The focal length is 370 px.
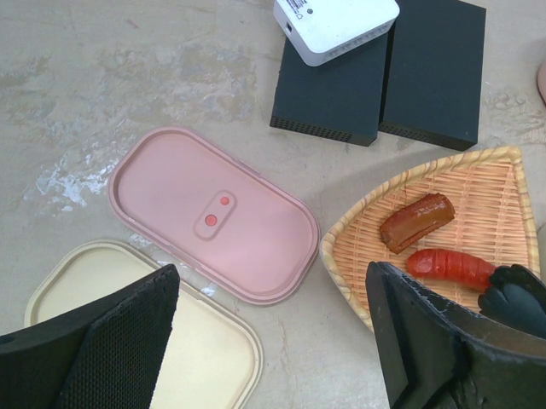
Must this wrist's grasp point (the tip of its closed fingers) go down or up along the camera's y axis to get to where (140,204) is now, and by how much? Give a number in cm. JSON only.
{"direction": "up", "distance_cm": 2.6}

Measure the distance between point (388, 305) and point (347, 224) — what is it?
0.17 m

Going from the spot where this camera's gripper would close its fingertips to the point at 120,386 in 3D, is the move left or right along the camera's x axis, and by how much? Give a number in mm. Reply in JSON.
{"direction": "left", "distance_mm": 41}

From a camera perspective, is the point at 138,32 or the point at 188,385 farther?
the point at 138,32

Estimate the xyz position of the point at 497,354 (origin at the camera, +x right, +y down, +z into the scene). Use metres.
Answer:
(0.038, 0.025, 0.059)

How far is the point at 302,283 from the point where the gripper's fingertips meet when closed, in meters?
0.19

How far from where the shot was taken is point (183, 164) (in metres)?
0.34

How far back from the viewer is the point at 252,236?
1.077 ft

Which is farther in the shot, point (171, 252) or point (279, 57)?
point (279, 57)

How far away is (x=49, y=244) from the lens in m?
0.32

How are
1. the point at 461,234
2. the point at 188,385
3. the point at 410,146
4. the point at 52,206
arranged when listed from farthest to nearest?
the point at 410,146 > the point at 461,234 > the point at 52,206 > the point at 188,385

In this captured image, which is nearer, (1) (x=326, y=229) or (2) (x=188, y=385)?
(2) (x=188, y=385)

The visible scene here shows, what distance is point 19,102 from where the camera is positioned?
1.103 feet

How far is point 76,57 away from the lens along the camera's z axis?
349mm

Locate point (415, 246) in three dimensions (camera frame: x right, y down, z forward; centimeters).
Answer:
(13.4, 4.0, 33.6)

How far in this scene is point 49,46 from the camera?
0.35m

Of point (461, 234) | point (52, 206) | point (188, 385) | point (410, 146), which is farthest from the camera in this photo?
point (410, 146)

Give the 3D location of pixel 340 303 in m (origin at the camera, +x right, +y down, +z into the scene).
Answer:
(0.062, 0.090, 0.328)

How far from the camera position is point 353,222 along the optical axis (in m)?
0.30

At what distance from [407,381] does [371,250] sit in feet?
0.73

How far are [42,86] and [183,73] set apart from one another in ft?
0.41

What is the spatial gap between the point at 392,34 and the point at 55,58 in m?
0.32

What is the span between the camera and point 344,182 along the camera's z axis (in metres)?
0.35

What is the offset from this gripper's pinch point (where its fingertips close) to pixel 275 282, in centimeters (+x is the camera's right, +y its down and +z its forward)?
(0.0, 4.3, 17.5)

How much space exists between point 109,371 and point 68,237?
0.867 ft

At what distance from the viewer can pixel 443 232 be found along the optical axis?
34.0cm

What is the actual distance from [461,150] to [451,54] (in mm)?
98
